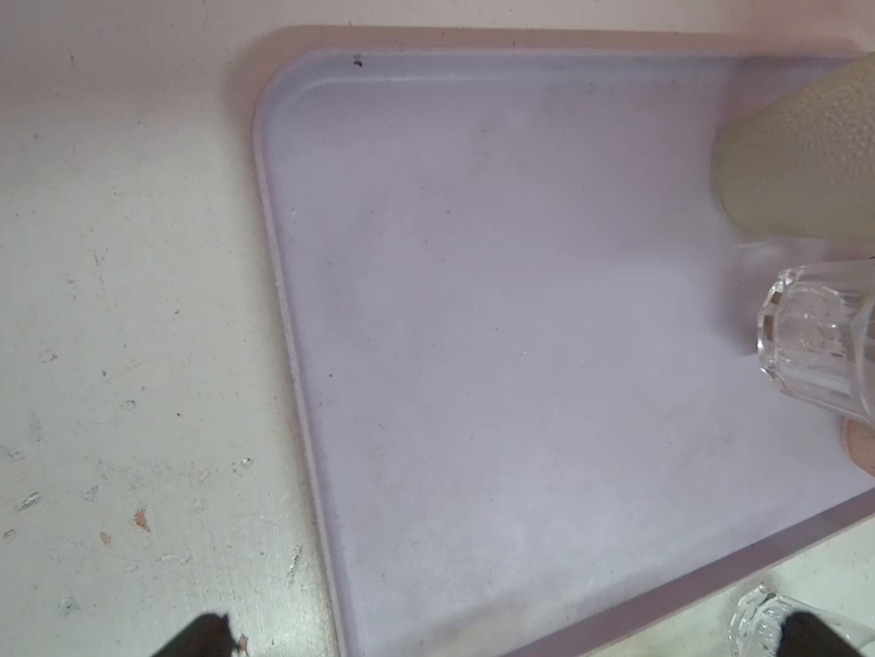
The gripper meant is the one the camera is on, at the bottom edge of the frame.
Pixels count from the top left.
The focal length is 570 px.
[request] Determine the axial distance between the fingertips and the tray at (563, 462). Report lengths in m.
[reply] 0.160 m more.
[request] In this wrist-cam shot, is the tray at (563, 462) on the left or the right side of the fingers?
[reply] Hmm, right.
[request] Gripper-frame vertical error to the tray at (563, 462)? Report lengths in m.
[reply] It's 0.093 m down.
